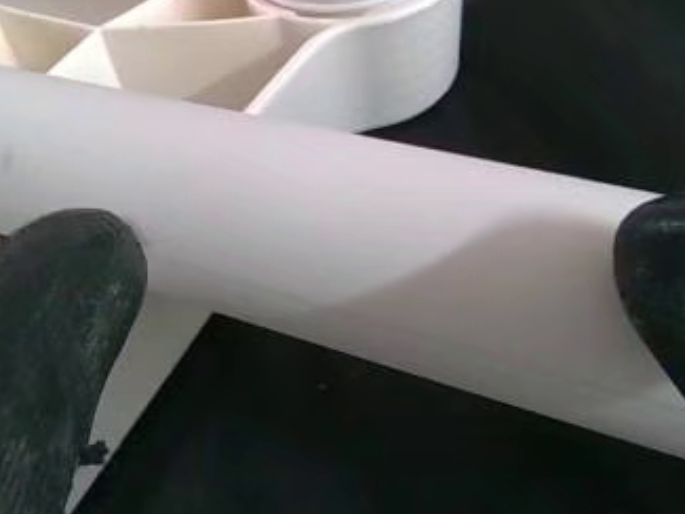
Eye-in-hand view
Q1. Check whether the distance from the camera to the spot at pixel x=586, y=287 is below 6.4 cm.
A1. no

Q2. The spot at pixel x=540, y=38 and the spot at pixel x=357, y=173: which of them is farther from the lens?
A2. The farther one is the spot at pixel x=540, y=38.

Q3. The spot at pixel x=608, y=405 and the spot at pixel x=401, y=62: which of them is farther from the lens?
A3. Probably the spot at pixel x=401, y=62.

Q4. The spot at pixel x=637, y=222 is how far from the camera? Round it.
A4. Its depth is about 9 cm.

